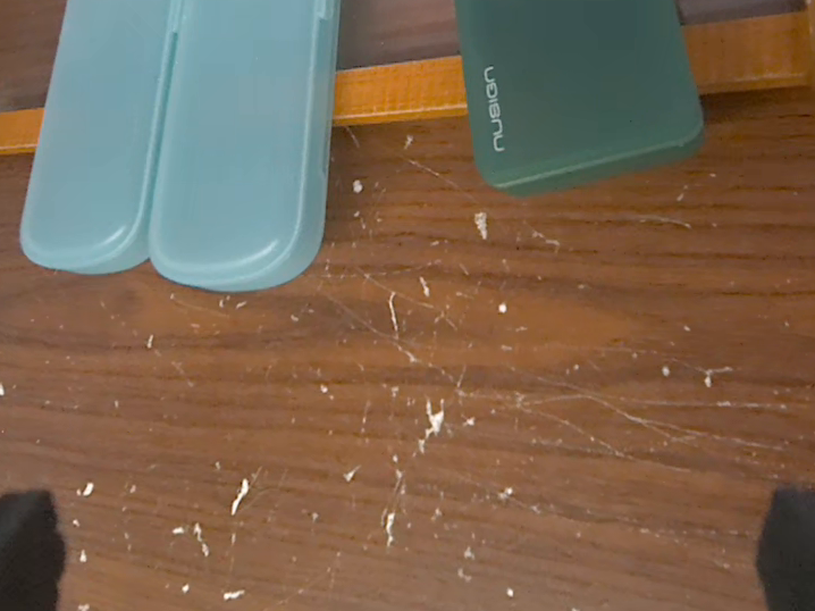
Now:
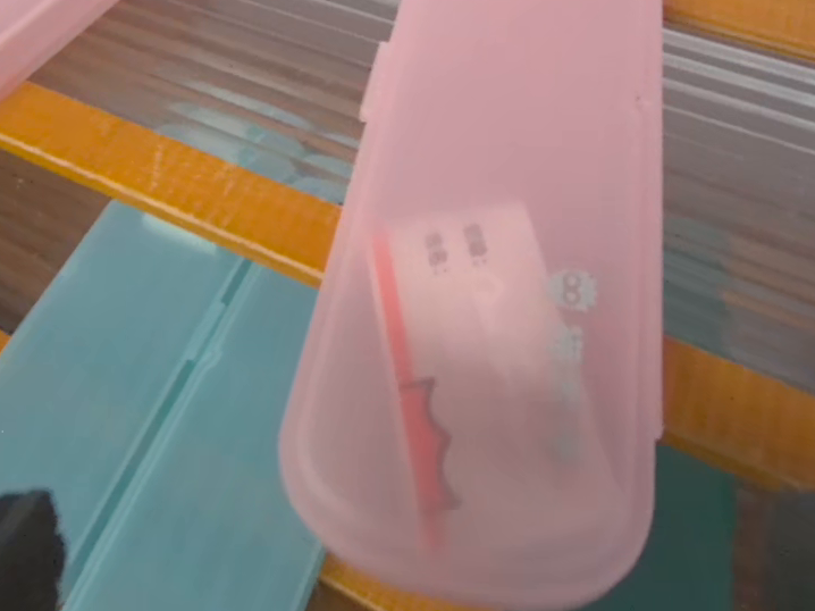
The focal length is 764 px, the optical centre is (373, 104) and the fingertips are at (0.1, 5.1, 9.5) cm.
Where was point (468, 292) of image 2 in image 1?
out of view
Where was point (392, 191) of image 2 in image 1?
out of view
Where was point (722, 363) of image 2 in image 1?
out of view
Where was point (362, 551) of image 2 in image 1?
out of view
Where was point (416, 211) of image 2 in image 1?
out of view
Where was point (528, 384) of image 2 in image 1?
out of view
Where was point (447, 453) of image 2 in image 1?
out of view
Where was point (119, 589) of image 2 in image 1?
[181, 201]
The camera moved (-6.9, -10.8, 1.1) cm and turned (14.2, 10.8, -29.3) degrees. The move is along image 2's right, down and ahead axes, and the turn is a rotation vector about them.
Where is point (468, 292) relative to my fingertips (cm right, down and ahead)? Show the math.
In image 1: out of view, so can't triangulate
Depth ≈ 16.9 cm
Right of the camera ≈ 2.1 cm
Down from the camera ≈ 3.9 cm
From the fingertips = (right, down, depth) - fingertips = (2.1, 3.9, 16.9) - (0.1, 5.1, 9.5) = (2.0, -1.2, 7.4) cm
If I closed now, would that point be between the fingertips? no
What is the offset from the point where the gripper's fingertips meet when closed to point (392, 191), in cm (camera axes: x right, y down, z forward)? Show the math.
In image 1: out of view, so can't triangulate
Depth ≈ 18.8 cm
Right of the camera = (x - centre x) × depth / focal length = (392 - 373) × 18.8 / 764 = 0.5 cm
Down from the camera = (y - centre y) × depth / focal length = (191 - 104) × 18.8 / 764 = 2.1 cm
From the fingertips = (right, down, depth) - fingertips = (0.5, 2.1, 18.8) - (0.1, 5.1, 9.5) = (0.4, -3.0, 9.3) cm
If I closed now, would that point be between the fingertips? no
